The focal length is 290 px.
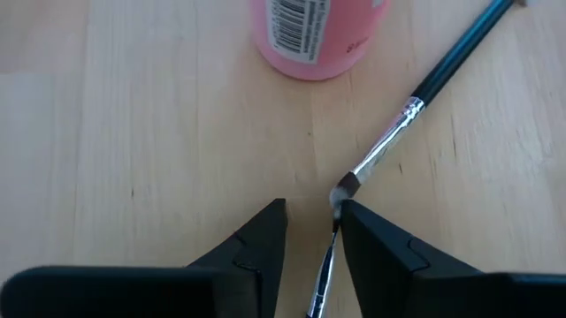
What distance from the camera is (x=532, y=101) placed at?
0.348ft

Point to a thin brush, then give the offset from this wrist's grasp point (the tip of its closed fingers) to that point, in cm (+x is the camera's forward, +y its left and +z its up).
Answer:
(322, 275), offset (-1.4, -0.2, -1.9)

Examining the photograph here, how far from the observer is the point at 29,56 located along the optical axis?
0.103 m

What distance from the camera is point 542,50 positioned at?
109 millimetres

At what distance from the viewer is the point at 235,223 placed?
0.319ft

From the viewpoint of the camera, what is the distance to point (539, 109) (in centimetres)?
10.6

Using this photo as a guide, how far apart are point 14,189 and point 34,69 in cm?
4.3

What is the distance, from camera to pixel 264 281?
0.215 feet

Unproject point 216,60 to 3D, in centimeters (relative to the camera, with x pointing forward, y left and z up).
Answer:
(10.5, 2.6, 3.7)

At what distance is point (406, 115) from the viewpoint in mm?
104

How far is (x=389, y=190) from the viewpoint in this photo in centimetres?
10.0

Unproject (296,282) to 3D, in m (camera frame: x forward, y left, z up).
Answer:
(0.095, -0.004, -0.040)

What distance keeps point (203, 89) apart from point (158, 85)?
0.054 feet

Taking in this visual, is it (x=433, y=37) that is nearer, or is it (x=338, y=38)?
(x=338, y=38)

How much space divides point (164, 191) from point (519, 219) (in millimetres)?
125
